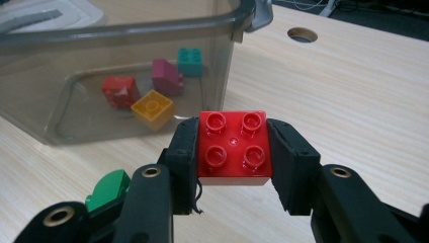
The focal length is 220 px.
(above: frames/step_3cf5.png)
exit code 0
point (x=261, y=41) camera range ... 14.1 inches
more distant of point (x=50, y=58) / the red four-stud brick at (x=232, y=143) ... point (x=50, y=58)
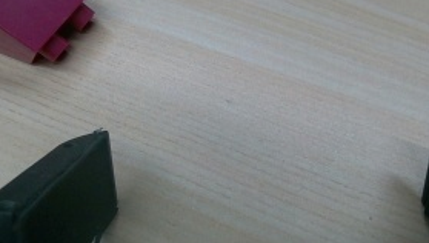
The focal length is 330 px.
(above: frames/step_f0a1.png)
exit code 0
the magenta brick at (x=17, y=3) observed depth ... 4.4 inches
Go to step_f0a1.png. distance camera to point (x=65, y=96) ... 4.7 inches
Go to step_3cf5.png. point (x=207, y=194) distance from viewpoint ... 7.8 inches
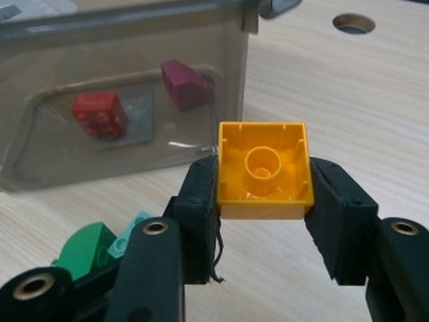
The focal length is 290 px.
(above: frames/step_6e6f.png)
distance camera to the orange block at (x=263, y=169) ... 4.3 inches
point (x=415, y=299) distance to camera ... 1.8 inches
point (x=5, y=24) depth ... 4.7 inches
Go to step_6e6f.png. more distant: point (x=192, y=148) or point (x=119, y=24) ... point (x=192, y=148)
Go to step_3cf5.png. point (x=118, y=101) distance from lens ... 7.2 inches
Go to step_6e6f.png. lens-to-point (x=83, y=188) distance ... 9.1 inches
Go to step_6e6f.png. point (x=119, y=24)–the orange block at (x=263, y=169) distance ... 3.2 inches
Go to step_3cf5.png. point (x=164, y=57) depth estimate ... 6.0 inches
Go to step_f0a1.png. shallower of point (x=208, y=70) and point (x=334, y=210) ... point (x=334, y=210)
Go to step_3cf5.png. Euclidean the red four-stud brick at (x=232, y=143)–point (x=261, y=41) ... 12.1 inches
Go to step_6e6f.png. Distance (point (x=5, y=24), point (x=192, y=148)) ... 4.9 inches
